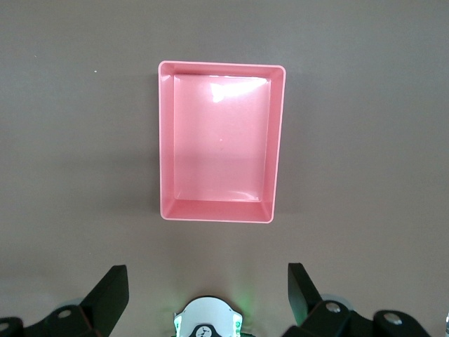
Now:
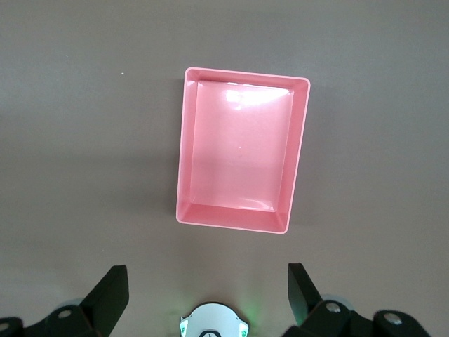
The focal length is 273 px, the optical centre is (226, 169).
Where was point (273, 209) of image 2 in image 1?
[258, 199]
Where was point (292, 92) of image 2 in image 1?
[269, 81]
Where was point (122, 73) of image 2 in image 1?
[95, 71]
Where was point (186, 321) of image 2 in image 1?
[180, 317]
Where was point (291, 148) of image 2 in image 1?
[271, 137]
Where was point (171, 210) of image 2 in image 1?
[156, 207]
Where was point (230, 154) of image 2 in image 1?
[211, 147]
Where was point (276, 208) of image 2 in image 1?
[261, 198]
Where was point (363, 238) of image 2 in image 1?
[348, 221]
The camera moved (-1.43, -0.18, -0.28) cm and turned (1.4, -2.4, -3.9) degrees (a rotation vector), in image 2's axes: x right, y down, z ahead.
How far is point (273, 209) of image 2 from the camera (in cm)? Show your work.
In image 1: (258, 199)
Lens distortion: small
With the camera's turn undone = (258, 199) rotated by (-1.4, 2.4, 3.9) degrees = (267, 208)
Shift in x = 267 − 273 = -6 px, too small to triangulate
Estimated depth ≈ 67.5 cm
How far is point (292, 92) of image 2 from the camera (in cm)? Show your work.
In image 1: (269, 81)
Lens distortion: small
With the camera's turn undone = (269, 81) rotated by (-1.4, 2.4, 3.9) degrees = (286, 91)
Shift in x = 286 − 292 = -6 px, too small to triangulate
Estimated depth ≈ 61.2 cm
